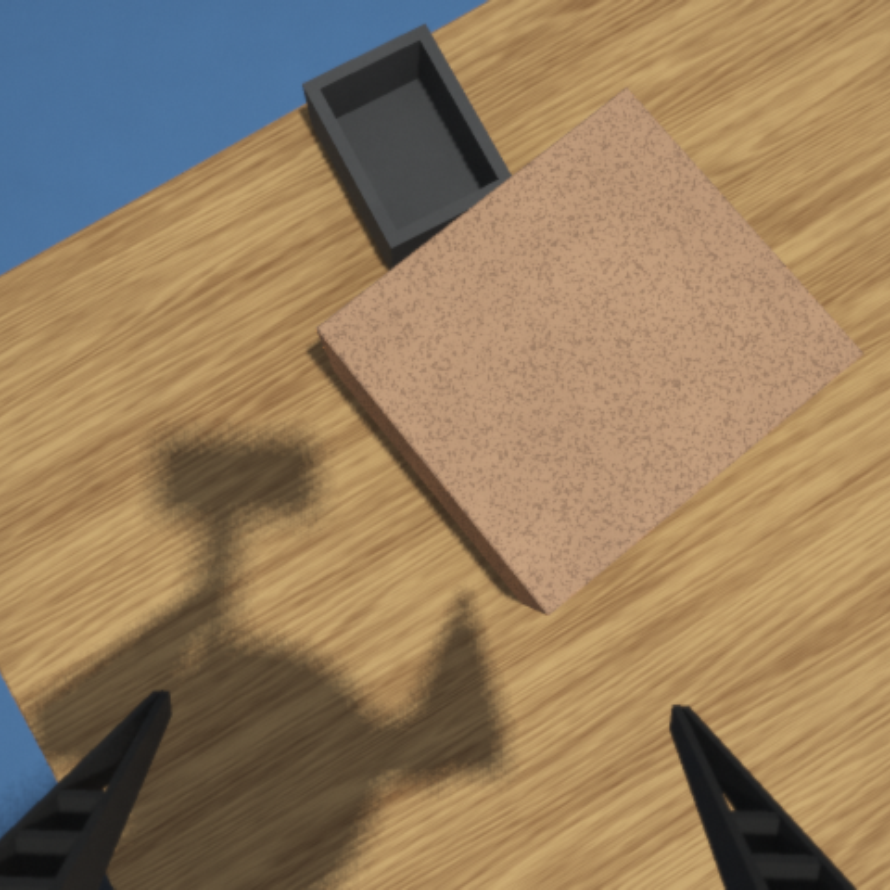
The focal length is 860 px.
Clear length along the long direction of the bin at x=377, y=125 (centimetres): 7 cm
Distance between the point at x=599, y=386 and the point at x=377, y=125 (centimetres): 17 cm
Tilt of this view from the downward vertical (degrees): 8 deg
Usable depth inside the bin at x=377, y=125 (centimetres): 3 cm
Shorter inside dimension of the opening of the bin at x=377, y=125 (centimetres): 5 cm
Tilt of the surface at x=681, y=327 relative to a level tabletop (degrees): 0 deg
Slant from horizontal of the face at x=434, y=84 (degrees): 88 deg
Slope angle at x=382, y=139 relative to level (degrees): 0 deg
